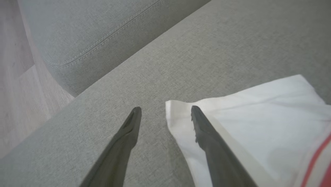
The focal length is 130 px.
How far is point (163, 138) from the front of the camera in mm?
128

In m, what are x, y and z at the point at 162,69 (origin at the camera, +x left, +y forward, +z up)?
(0.003, 0.160, 0.038)

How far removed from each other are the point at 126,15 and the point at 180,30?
14.2 cm

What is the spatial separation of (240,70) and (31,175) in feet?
0.906

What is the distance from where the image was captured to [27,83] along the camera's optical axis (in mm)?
709

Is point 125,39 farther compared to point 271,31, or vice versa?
point 125,39

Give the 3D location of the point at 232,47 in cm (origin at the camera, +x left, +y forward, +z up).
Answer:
(-7.9, 14.8, 6.0)

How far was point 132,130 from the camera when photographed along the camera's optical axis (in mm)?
80

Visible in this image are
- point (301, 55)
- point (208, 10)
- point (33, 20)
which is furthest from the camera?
point (33, 20)

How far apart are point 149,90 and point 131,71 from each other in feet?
0.154

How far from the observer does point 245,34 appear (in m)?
0.151

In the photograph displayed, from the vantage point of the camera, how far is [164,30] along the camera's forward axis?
29.4cm

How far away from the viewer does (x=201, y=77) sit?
0.469ft

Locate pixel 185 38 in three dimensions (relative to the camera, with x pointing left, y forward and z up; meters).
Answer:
(-0.027, 0.174, 0.084)

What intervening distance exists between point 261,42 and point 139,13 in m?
0.231

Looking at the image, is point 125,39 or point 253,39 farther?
point 125,39

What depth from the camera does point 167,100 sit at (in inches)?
5.59

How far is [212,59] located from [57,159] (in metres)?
0.218

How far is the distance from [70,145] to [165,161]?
0.116 m

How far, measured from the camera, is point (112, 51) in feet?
0.872

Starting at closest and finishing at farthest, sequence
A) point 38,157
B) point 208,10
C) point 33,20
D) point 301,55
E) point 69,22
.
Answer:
1. point 301,55
2. point 38,157
3. point 208,10
4. point 69,22
5. point 33,20

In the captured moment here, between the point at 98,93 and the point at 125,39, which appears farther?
the point at 125,39

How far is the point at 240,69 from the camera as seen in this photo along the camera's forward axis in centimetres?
13.7
